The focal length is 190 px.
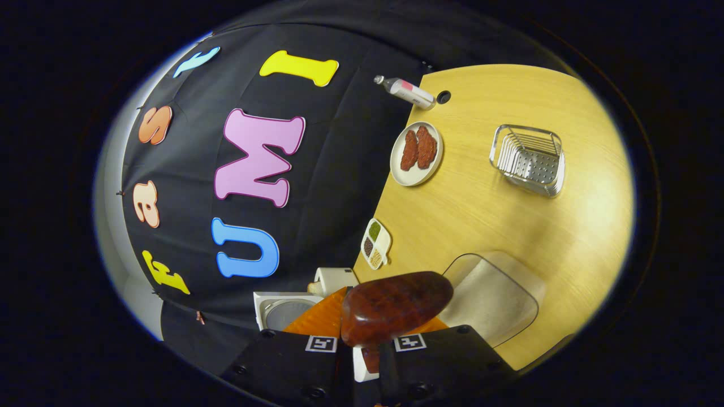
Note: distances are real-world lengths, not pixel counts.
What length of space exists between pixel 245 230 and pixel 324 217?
1.090 ft

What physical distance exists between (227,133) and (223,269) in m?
0.655

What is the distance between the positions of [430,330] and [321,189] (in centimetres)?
63.4

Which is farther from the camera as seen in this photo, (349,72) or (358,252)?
(358,252)

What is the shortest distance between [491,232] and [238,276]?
943mm

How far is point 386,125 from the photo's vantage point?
2.106 ft

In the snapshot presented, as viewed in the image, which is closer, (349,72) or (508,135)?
(508,135)

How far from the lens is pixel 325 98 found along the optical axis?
1.763 feet

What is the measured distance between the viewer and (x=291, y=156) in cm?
57.5

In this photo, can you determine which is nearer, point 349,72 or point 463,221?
point 463,221

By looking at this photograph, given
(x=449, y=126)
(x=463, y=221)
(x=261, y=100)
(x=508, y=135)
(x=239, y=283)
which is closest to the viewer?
(x=508, y=135)

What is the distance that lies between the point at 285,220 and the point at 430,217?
0.518m

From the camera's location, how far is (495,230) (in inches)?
10.02

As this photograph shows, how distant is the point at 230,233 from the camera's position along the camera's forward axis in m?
0.575

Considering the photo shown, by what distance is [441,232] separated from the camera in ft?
1.231

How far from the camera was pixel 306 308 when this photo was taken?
1.369ft

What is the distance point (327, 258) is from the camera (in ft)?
2.532

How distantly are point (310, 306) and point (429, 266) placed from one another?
34.0 centimetres

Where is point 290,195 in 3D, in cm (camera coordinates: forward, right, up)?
(62.4, -26.7, 5.2)

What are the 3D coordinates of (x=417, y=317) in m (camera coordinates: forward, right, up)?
(0.068, 0.025, -0.058)

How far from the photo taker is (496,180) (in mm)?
262

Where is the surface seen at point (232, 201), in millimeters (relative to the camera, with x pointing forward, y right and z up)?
(545, -487, 29)

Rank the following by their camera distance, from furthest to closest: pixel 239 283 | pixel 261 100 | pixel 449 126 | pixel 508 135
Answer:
pixel 239 283 > pixel 261 100 > pixel 449 126 > pixel 508 135
